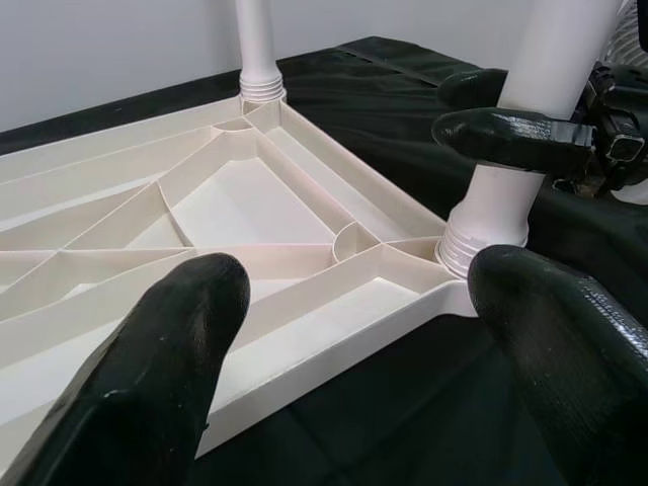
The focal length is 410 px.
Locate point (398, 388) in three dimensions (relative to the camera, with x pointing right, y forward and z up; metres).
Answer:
(0.034, 0.200, -0.072)

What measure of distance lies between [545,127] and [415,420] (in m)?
0.14

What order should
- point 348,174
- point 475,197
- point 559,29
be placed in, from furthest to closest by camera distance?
point 348,174 → point 475,197 → point 559,29

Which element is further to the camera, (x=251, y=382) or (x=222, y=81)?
(x=222, y=81)

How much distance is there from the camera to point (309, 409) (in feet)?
0.64

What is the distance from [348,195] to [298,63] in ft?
1.11

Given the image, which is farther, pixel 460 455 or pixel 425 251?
pixel 425 251

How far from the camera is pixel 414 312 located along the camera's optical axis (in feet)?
0.71

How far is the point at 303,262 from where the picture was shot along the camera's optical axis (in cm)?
25.5

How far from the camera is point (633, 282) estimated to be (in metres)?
0.25

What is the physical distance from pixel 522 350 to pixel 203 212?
0.859ft

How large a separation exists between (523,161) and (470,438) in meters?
0.12

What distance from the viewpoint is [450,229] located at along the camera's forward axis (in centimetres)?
24.1

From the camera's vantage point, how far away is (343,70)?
21.49 inches

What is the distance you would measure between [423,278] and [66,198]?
271 millimetres

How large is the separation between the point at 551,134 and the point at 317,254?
0.14m

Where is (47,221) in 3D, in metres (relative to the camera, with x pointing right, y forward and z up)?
(-0.192, 0.280, 0.013)

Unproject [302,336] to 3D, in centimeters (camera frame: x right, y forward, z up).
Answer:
(-1.4, 22.1, -5.1)

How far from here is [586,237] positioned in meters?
0.27

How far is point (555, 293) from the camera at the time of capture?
0.07m

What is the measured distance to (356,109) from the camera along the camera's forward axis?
1.466ft

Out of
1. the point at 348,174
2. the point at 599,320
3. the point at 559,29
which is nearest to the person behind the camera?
the point at 599,320

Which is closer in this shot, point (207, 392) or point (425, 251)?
point (207, 392)
